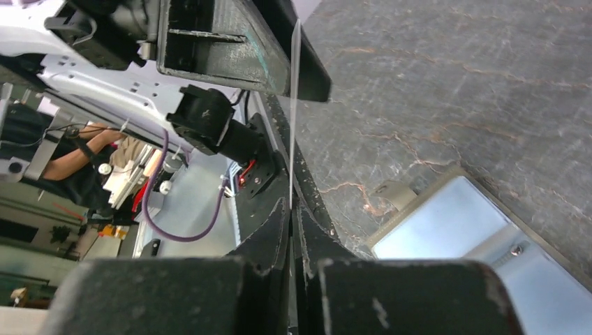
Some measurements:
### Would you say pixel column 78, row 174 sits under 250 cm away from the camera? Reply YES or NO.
YES

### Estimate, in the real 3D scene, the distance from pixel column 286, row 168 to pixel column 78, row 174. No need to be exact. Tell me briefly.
About 133 cm, straight-line.

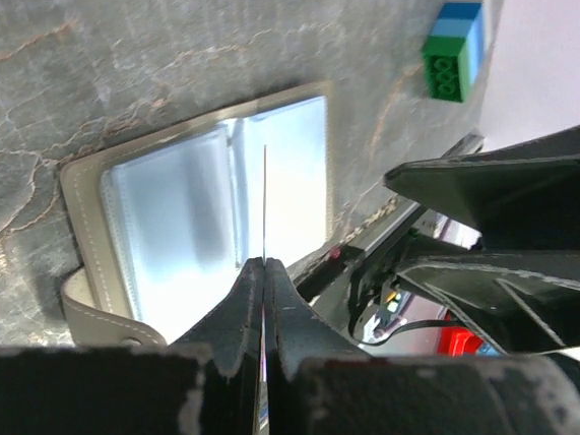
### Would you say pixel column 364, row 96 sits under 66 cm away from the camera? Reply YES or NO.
YES

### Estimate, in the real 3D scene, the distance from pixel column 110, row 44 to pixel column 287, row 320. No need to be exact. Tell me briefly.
About 12 cm, straight-line.

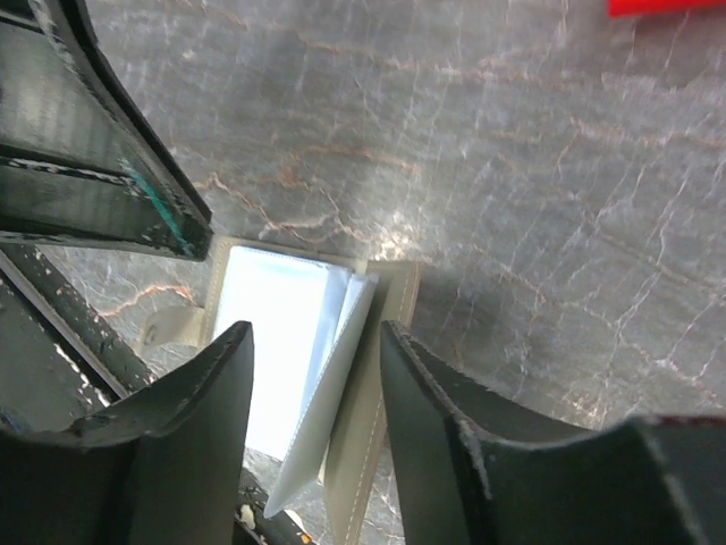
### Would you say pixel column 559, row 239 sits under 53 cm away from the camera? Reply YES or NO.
YES

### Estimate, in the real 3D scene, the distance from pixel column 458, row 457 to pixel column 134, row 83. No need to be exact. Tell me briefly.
About 31 cm, straight-line.

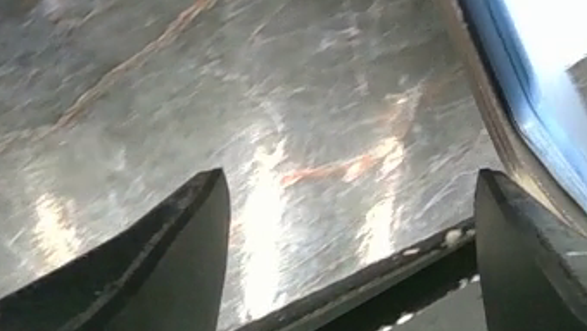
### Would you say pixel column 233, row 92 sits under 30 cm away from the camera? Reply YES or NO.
YES

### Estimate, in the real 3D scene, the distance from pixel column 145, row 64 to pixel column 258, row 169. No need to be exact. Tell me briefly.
About 5 cm, straight-line.

